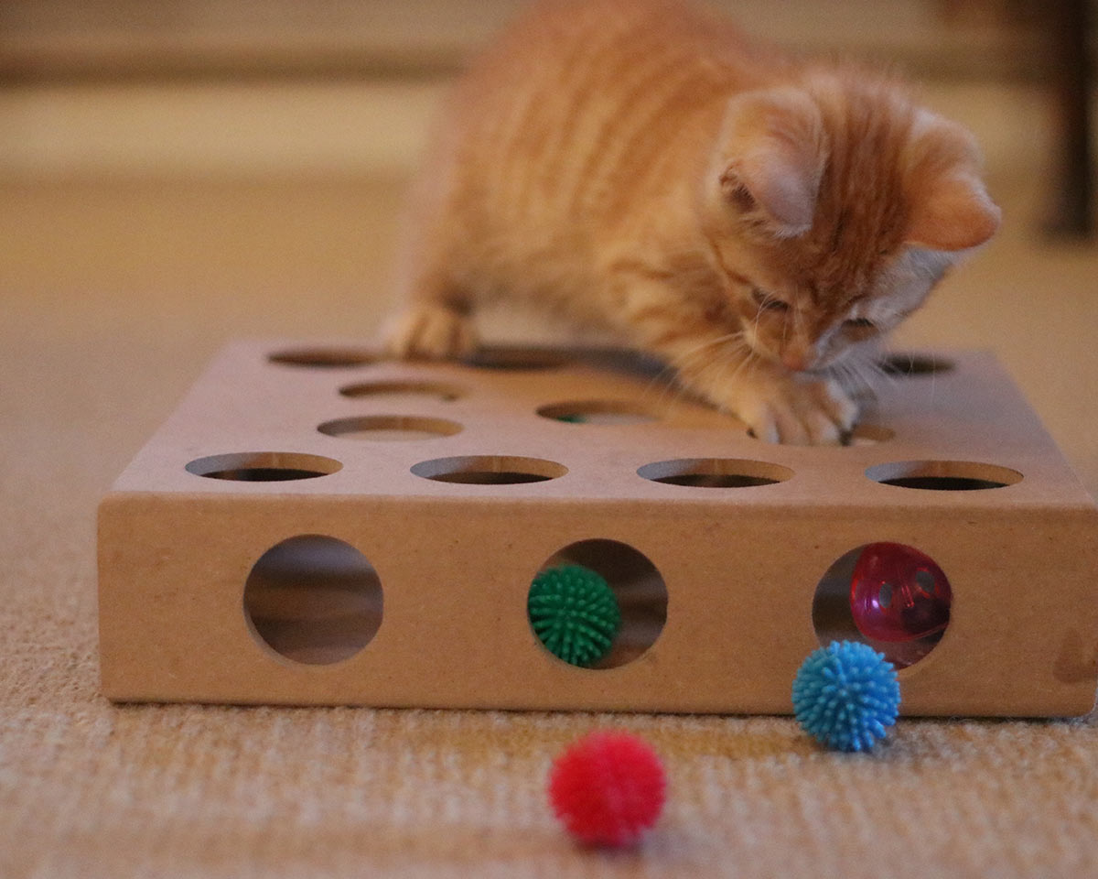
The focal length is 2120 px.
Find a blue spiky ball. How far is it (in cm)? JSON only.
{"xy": [845, 696], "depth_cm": 60.4}
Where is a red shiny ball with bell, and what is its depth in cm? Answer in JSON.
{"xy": [898, 593], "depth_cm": 66.0}
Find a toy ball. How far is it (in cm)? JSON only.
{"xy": [608, 789], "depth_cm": 55.5}
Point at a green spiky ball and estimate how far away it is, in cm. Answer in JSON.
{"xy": [573, 613], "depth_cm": 66.4}
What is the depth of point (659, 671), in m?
0.631
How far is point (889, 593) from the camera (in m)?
0.661
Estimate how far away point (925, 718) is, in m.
0.634
